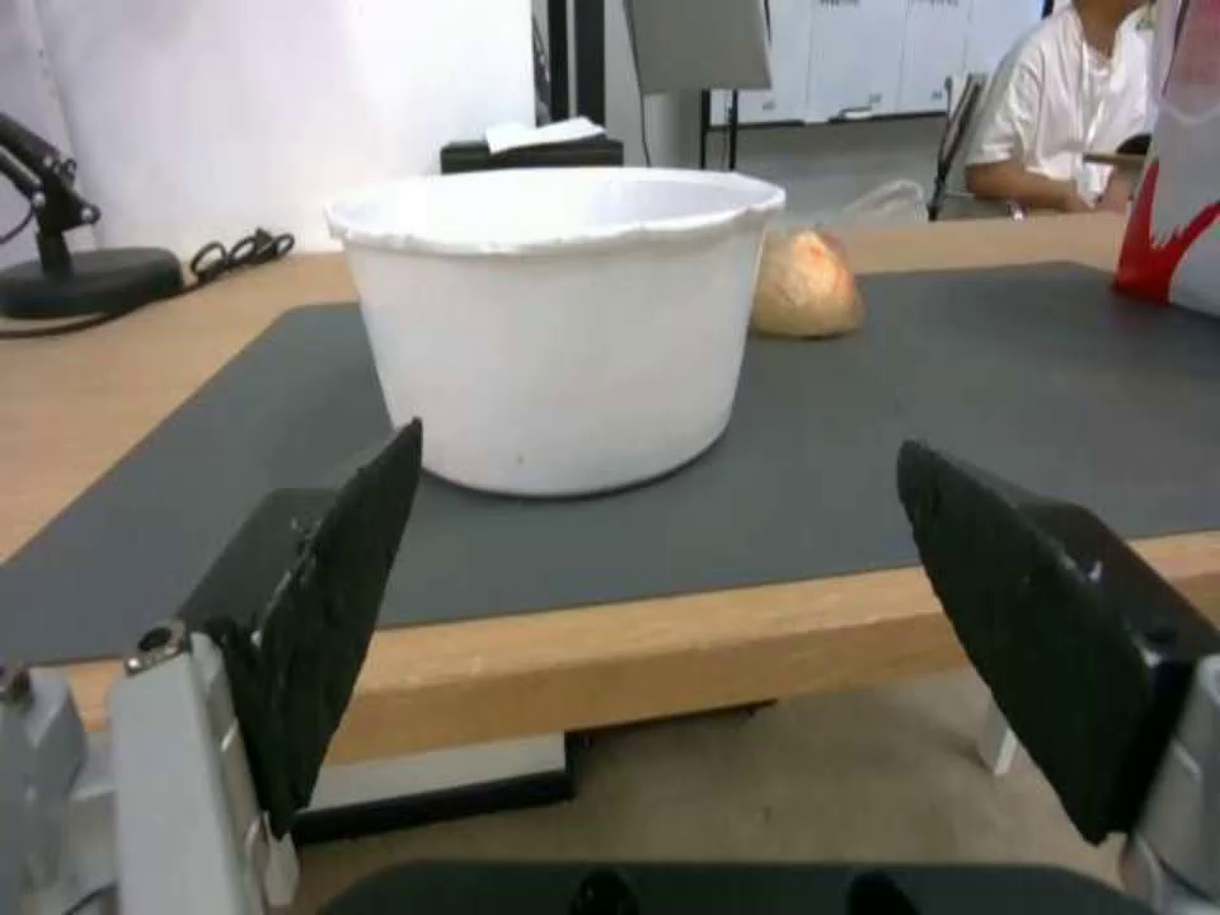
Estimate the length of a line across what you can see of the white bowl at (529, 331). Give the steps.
Actual size ≈ 18.2 cm
Opposite edges: (367, 331), (746, 331)
Apparent size = 746 − 367 = 379 px
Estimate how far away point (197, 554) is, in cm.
26.5
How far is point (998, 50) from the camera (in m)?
2.878
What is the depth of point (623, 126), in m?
2.839
